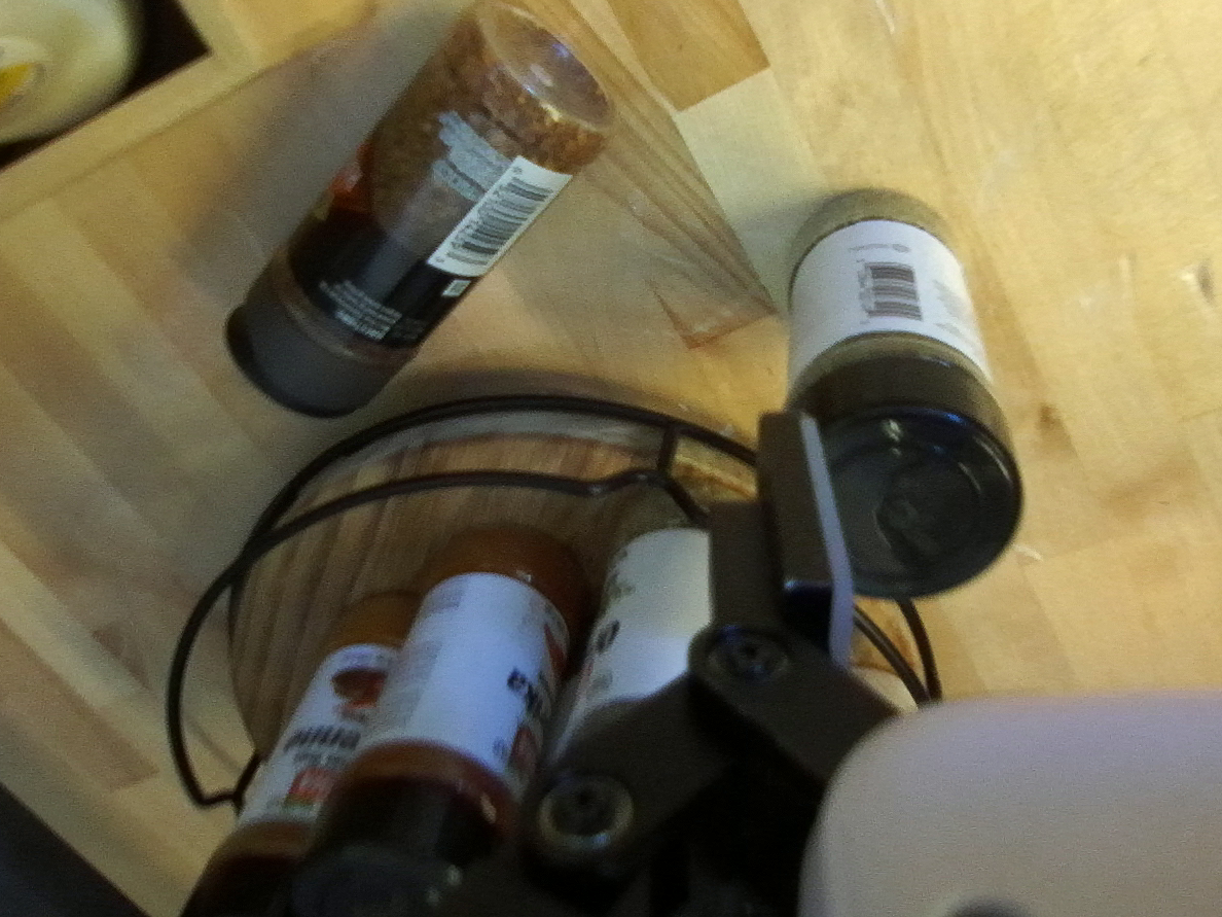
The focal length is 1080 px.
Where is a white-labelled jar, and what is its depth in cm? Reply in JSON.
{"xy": [894, 298], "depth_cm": 22.1}
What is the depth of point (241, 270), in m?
0.311
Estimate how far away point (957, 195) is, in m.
0.275
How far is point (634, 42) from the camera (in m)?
0.266
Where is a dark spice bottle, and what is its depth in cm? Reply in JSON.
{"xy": [412, 216], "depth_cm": 24.9}
